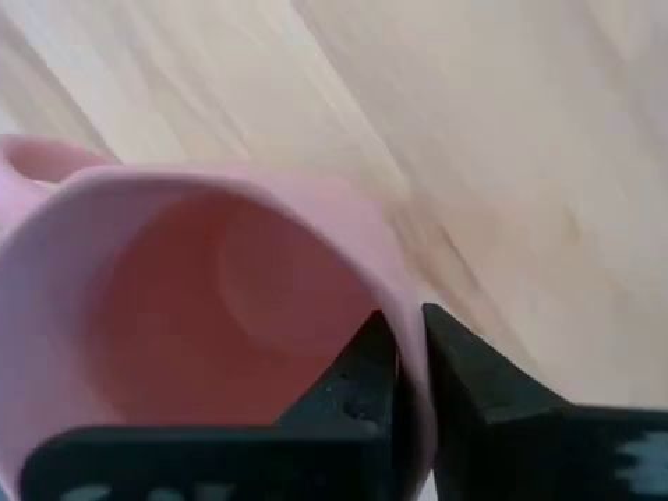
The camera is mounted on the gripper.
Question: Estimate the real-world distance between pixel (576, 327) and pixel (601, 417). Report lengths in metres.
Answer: 0.172 metres.

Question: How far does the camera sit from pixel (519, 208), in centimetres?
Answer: 18.2 centimetres.

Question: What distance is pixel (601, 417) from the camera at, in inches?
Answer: 1.4 inches.

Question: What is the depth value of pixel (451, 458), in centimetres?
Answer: 7.5 centimetres.

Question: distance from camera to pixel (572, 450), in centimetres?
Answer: 4.0 centimetres.

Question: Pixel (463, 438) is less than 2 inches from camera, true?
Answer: No.

